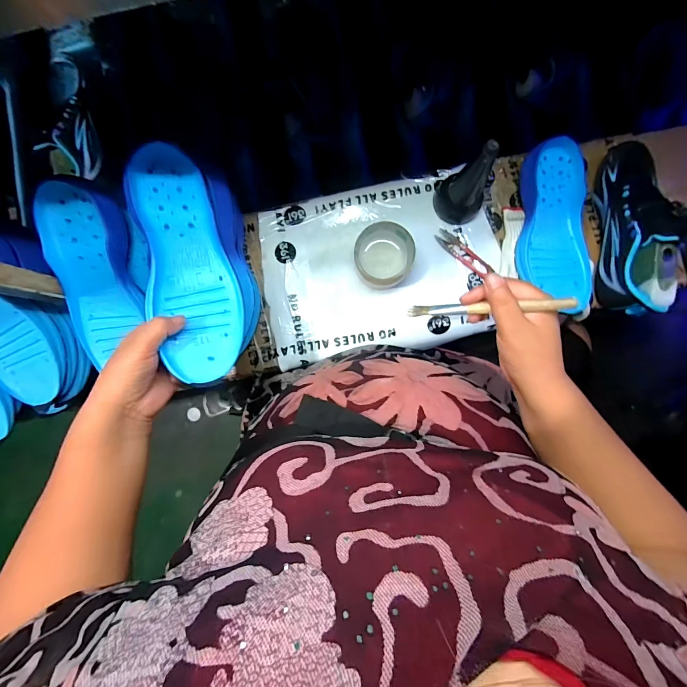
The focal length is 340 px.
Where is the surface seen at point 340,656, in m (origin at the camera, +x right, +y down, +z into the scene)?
(-0.001, 0.135, 0.151)

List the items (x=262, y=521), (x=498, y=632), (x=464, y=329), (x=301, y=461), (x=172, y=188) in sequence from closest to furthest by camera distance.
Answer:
(x=498, y=632)
(x=262, y=521)
(x=301, y=461)
(x=172, y=188)
(x=464, y=329)

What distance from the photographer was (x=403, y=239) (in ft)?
1.529

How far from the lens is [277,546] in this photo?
7.57 inches

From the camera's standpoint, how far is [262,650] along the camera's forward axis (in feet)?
0.483

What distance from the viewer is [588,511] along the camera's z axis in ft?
0.748

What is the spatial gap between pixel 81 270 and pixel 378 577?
1.522 ft

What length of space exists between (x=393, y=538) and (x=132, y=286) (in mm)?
416

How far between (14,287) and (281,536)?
39.3 centimetres

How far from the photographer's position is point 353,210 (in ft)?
1.678

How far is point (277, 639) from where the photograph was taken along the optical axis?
150 millimetres

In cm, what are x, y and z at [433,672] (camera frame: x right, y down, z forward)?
(3.9, 14.1, 14.9)

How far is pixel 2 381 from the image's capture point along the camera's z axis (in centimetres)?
45.6

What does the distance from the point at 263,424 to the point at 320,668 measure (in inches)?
10.33

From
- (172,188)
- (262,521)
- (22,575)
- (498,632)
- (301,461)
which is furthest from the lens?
(172,188)

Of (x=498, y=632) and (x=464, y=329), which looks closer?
(x=498, y=632)

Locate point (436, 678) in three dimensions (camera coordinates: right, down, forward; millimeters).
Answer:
(40, 142, 148)

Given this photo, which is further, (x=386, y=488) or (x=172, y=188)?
(x=172, y=188)

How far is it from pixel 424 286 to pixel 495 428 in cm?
23.9

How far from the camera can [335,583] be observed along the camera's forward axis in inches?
6.75

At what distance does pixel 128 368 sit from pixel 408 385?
272 mm

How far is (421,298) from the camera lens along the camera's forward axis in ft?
1.636
